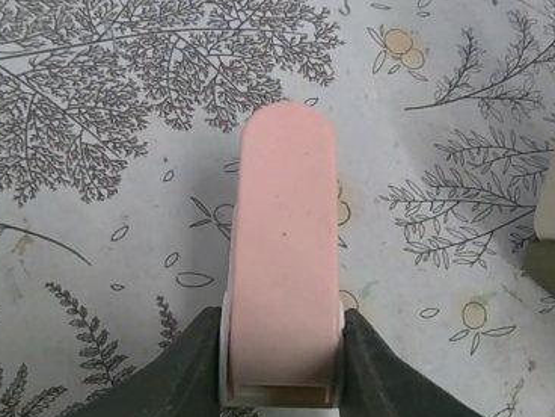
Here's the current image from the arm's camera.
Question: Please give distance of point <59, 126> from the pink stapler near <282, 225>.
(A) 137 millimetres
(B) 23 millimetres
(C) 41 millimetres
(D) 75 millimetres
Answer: (D)

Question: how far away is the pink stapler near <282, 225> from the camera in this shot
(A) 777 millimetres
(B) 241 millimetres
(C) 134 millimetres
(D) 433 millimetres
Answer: (C)

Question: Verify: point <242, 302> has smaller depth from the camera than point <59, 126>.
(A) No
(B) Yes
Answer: (B)

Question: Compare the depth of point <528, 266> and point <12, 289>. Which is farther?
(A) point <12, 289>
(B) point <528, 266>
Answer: (B)

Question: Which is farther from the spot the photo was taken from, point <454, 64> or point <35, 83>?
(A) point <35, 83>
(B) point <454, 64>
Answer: (B)

